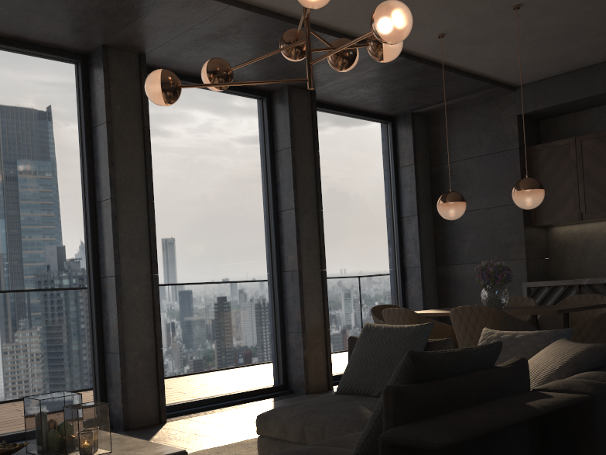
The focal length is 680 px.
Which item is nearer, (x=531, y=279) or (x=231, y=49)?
(x=231, y=49)

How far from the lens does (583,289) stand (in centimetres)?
671

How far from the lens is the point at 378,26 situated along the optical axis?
312 centimetres

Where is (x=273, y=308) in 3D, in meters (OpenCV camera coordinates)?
(-0.29, 0.81, 6.74)

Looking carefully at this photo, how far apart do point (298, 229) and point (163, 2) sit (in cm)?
258

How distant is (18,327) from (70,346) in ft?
1.39

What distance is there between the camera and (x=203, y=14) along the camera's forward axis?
198 inches

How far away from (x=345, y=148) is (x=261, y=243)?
166cm

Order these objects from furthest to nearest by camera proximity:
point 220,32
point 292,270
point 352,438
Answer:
point 292,270
point 220,32
point 352,438

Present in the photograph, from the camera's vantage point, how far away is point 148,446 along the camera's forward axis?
3.11 m

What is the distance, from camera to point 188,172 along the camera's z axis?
6.26 meters

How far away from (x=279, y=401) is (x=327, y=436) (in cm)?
294

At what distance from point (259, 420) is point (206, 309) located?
2603 mm

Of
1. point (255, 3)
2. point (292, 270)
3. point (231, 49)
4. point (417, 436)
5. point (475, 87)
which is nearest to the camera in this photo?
point (417, 436)

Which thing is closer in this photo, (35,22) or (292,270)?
(35,22)

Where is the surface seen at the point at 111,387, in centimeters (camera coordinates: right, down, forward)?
(-151, 127, 536)

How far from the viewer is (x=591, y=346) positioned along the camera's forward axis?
9.30 ft

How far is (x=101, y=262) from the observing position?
5507mm

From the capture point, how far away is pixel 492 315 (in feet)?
14.5

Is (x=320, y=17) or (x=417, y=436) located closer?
(x=417, y=436)

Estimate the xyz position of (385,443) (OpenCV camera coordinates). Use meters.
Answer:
(0.24, 0.62, 1.92)

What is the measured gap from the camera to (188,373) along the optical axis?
19.7ft

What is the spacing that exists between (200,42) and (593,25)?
3228mm
